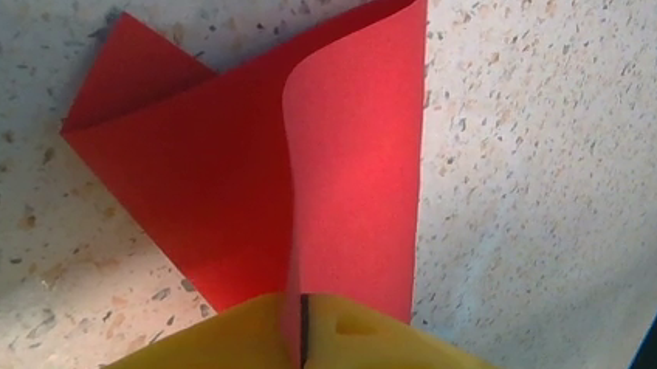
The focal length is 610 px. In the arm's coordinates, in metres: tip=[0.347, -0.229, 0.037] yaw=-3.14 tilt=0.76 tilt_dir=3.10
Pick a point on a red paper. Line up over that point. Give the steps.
Red paper: pixel (270, 171)
Going straight down, the gripper lands at: (245, 278)
Gap right in the image ≈ 0.006 m
Gap up in the image ≈ 0.020 m
Image right, in the arm's axes = (cos(yaw), sin(yaw)) = (cos(-3.14), sin(-3.14)) = (-1.000, -0.002)
Image up, in the arm's axes = (-sin(yaw), cos(yaw)) = (0.002, -1.000)
Move = gap right × image right + gap up × image up = 0.006 × (-1.000, -0.002) + 0.020 × (0.002, -1.000) = (-0.006, -0.020) m
Target = tip + move = (0.347, -0.229) + (-0.006, -0.020) = (0.341, -0.249) m
Distance to move = √((-0.006)² + (-0.020)²) = 0.021 m
Lined up to begin with (within 0.02 m)? 0.021 ≥ 0.02, so no
